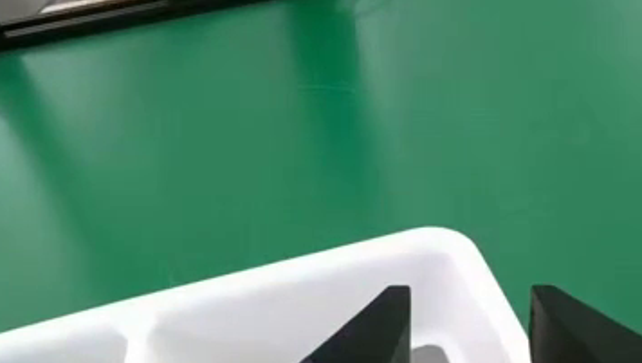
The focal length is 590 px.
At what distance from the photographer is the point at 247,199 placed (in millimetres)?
355

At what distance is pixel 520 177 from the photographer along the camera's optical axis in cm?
31.4

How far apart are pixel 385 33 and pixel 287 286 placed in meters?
0.37

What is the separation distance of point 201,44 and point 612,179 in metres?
0.43

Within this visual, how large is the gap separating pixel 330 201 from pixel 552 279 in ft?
0.44

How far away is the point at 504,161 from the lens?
1.085ft

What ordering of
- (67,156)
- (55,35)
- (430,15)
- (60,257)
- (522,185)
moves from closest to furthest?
1. (522,185)
2. (60,257)
3. (67,156)
4. (430,15)
5. (55,35)

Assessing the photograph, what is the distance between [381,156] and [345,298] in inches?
6.29

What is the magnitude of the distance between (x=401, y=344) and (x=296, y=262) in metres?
0.14

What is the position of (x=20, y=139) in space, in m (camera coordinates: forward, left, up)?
(0.495, 0.229, 0.031)

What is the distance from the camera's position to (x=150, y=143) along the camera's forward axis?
44.2 cm

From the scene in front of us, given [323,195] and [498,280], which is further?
[323,195]

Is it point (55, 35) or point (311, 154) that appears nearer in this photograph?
point (311, 154)

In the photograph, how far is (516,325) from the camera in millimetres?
171

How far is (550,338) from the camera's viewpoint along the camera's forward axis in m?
0.09

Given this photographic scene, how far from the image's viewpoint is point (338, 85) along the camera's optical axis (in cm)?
46.0

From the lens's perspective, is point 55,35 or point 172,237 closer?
point 172,237

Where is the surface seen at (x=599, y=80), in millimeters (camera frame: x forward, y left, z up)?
(385, -194, 71)

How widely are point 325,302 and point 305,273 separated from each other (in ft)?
0.05

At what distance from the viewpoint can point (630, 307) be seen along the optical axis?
224 mm

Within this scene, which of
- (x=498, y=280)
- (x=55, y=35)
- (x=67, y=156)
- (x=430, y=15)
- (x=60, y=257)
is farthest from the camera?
(x=55, y=35)

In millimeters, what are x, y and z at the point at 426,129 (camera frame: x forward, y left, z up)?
(379, -70, 34)

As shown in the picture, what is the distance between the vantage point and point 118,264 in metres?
0.33
